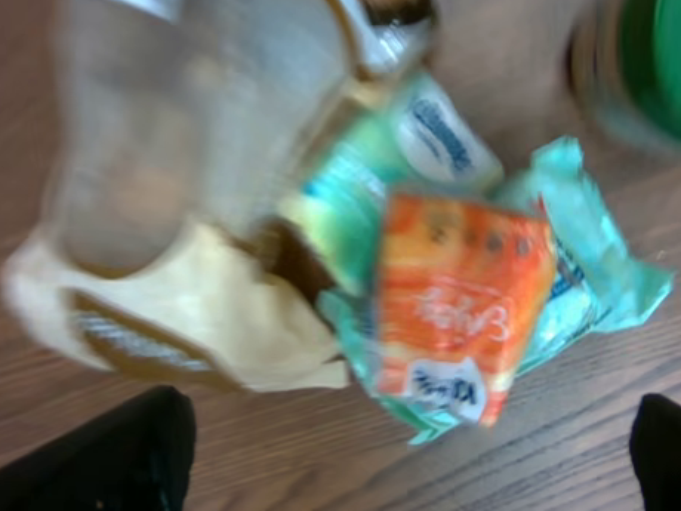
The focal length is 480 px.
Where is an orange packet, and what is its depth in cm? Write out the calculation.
Pixel: (468, 252)
Edges: (378, 288), (533, 327)
Size in pixels = √((533 - 378)² + (327 - 288)²) = 160 px
Physical size ≈ 4.9 cm
Distance = focal length · physical size / size in pixels = 480 · 4.9 / 160 = 14.7 cm
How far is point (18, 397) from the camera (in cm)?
25.4
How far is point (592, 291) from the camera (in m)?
0.171
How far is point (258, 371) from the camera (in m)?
0.178
